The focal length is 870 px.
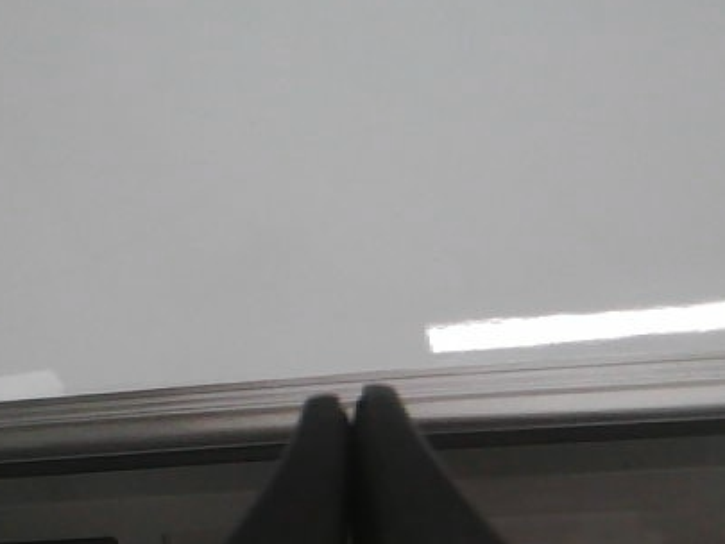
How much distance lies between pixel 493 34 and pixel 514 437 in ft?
0.453

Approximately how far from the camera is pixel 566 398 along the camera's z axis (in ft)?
0.947

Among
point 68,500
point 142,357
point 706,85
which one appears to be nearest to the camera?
point 706,85

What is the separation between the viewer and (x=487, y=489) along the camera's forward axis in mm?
336

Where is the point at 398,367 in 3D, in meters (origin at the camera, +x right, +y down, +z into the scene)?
(0.012, 0.032, 0.301)

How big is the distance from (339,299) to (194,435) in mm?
68

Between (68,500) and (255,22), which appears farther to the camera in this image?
(68,500)

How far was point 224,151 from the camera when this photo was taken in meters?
0.317

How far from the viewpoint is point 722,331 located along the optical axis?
11.25 inches

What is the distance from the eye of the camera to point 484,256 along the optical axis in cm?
29.9

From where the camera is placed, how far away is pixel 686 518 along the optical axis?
35.0 cm

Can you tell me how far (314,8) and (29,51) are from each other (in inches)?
4.44

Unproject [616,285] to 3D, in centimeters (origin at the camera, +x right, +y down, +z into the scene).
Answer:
(8.4, 0.4, 29.2)

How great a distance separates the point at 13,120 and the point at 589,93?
0.703ft

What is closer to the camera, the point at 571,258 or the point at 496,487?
the point at 571,258

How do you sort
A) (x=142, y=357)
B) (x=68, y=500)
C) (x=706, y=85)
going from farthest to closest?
(x=68, y=500) > (x=142, y=357) > (x=706, y=85)

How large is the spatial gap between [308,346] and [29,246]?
0.372 feet

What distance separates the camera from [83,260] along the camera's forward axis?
0.323 metres

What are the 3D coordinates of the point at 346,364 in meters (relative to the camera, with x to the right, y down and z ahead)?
(-0.006, 0.032, 0.304)

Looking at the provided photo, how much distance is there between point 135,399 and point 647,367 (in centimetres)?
17.5

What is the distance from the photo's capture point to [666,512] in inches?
13.68

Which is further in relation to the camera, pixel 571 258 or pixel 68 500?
pixel 68 500

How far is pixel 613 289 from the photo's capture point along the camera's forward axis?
29.2 centimetres
